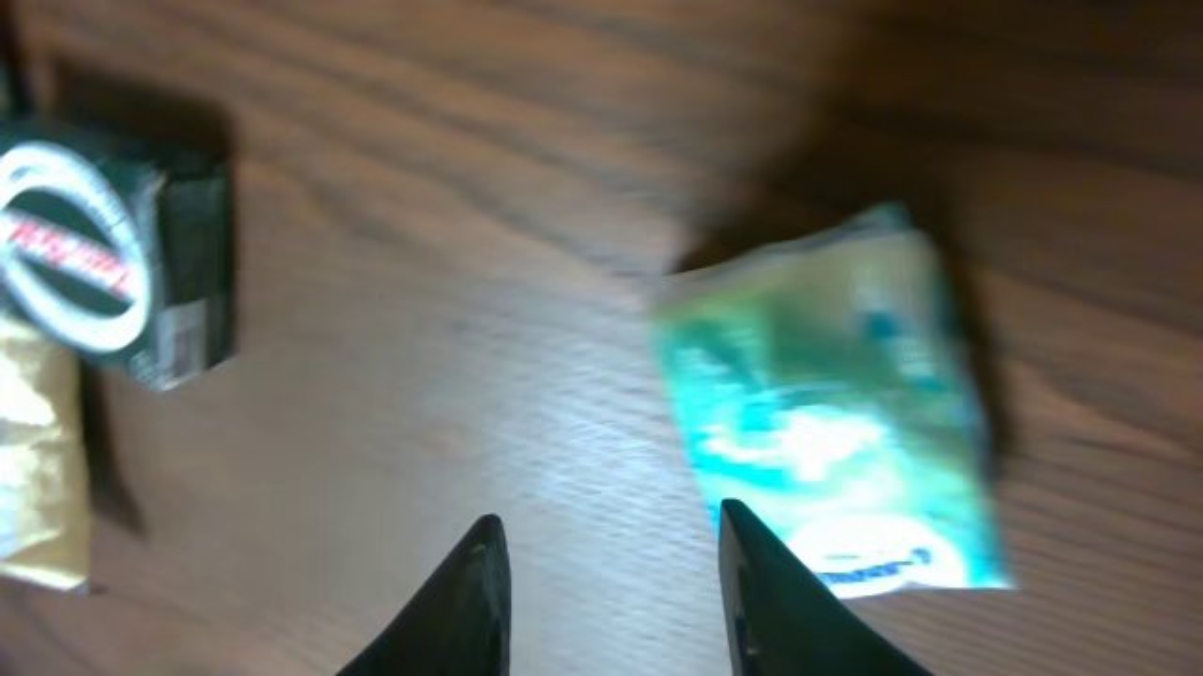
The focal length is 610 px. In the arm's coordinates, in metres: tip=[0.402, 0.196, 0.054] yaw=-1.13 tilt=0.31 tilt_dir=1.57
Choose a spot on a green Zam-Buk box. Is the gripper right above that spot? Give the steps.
Green Zam-Buk box: at (115, 216)
Where the gripper would land: (667, 406)
Gap right in the image ≈ -0.135 m
Gap up in the image ≈ 0.045 m
Image right, in the arm's axes = (cos(yaw), sin(yaw)) = (cos(-1.13), sin(-1.13)) = (0.427, -0.904)
Image up, in the arm's axes = (-sin(yaw), cos(yaw)) = (0.904, 0.427)
Move = gap right × image right + gap up × image up = -0.135 × (0.427, -0.904) + 0.045 × (0.904, 0.427) = (-0.017, 0.141) m
New position = tip + move = (0.402, 0.196) + (-0.017, 0.141) = (0.385, 0.337) m
Length of the move = √((-0.017)² + 0.141²) = 0.142 m
Lined up (within 0.02 m)? 0.142 ≥ 0.02, so no
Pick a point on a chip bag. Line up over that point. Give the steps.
Chip bag: at (809, 338)
Where the gripper would land: (667, 406)
Gap right in the image ≈ 0.031 m
Gap up in the image ≈ 0.028 m
Image right, in the arm's axes = (cos(yaw), sin(yaw)) = (cos(-1.13), sin(-1.13)) = (0.427, -0.904)
Image up, in the arm's axes = (-sin(yaw), cos(yaw)) = (0.904, 0.427)
Move = gap right × image right + gap up × image up = 0.031 × (0.427, -0.904) + 0.028 × (0.904, 0.427) = (0.039, -0.016) m
New position = tip + move = (0.402, 0.196) + (0.039, -0.016) = (0.441, 0.180) m
Length of the move = √(0.039² + (-0.016)²) = 0.042 m
Lined up already (within 0.02 m)? 0.042 ≥ 0.02, so no
